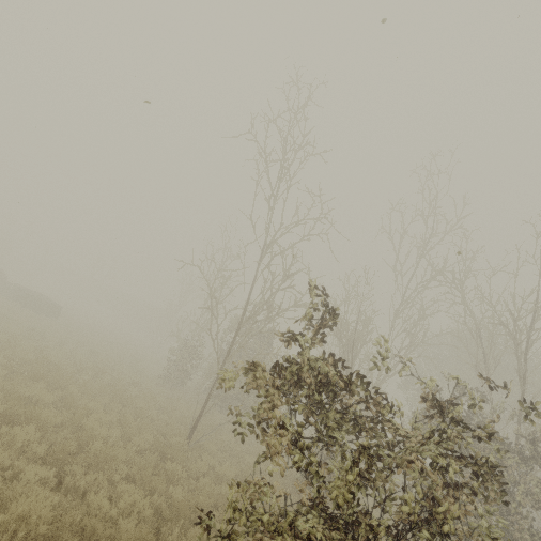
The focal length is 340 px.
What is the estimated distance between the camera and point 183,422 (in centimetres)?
1451

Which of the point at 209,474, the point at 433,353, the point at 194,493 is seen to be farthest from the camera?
the point at 433,353

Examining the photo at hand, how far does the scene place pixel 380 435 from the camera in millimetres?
5383

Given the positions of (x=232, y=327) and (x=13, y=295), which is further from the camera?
(x=13, y=295)

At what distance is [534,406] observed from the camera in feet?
16.4

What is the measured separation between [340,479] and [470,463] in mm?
1848

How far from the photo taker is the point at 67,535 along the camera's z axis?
5.16 meters

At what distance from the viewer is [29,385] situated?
10006 millimetres

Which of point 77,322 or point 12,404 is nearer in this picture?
point 12,404

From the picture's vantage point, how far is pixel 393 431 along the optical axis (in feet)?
15.2

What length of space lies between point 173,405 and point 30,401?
7582 mm

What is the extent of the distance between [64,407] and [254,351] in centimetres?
1178

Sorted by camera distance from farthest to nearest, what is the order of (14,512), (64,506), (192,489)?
1. (192,489)
2. (64,506)
3. (14,512)

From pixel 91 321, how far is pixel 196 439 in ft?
104

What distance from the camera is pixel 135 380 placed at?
1783 centimetres

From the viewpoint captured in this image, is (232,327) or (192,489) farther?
(232,327)

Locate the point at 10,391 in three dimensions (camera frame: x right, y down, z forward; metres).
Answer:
(-6.97, 3.23, 8.80)

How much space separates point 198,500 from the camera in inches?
303

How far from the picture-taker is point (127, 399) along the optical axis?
520 inches

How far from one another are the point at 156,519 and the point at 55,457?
94.3 inches

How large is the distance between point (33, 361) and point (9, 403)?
208 inches

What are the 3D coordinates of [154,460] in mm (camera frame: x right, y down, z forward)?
(-2994, 4820, 8748)
